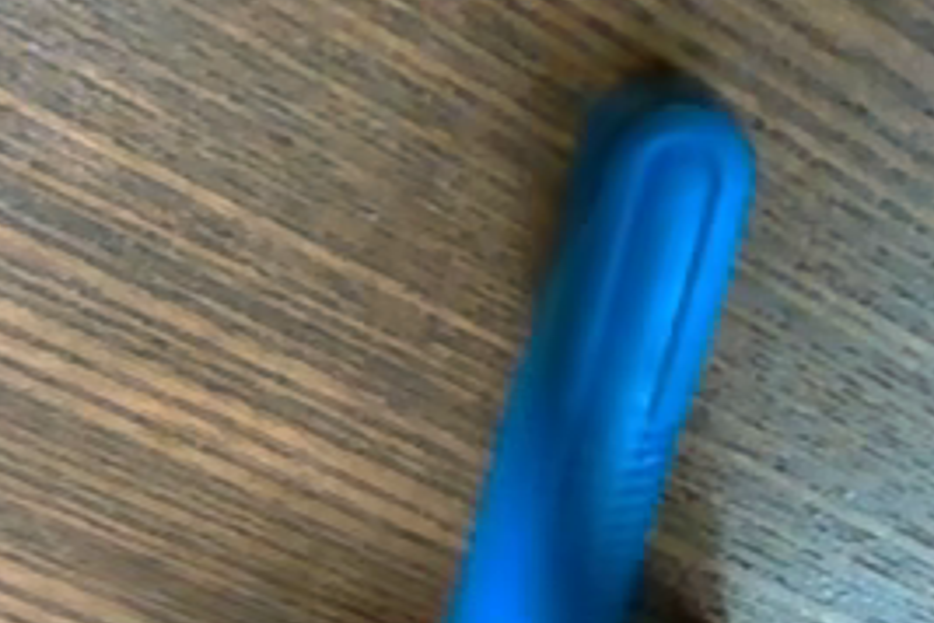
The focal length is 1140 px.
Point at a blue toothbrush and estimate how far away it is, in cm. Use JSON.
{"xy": [666, 169], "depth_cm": 6.8}
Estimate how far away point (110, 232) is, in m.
0.08
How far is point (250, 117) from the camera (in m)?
0.07
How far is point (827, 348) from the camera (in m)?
0.08
